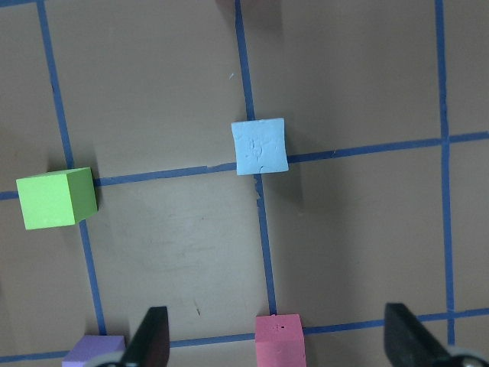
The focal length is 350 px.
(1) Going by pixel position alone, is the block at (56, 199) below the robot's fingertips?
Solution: no
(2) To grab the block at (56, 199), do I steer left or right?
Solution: left
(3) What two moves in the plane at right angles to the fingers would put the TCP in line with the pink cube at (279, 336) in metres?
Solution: right: 0.026 m and down: 0.161 m
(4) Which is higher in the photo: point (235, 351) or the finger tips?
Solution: the finger tips
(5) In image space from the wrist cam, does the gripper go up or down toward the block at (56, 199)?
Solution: up
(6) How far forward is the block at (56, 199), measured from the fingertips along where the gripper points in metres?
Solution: about 0.248 m
